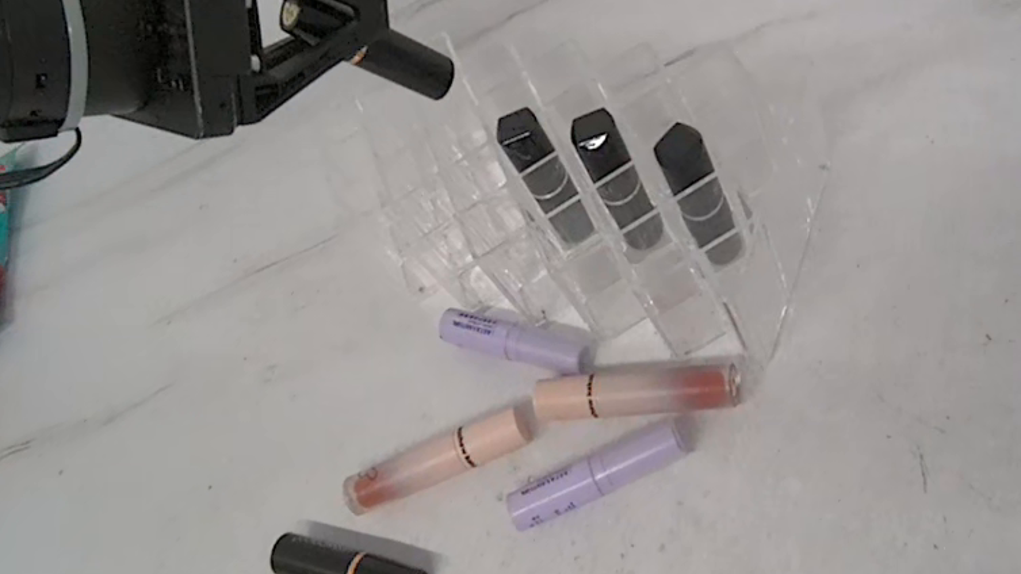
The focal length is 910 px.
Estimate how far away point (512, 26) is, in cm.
55.6
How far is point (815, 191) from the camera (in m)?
0.426
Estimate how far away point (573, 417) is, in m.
0.413
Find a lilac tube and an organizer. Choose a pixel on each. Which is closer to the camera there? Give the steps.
Lilac tube: at (645, 448), depth: about 38.9 cm
Organizer: at (610, 251), depth: about 44.6 cm
Depths: 38.9 < 44.6
Answer: lilac tube
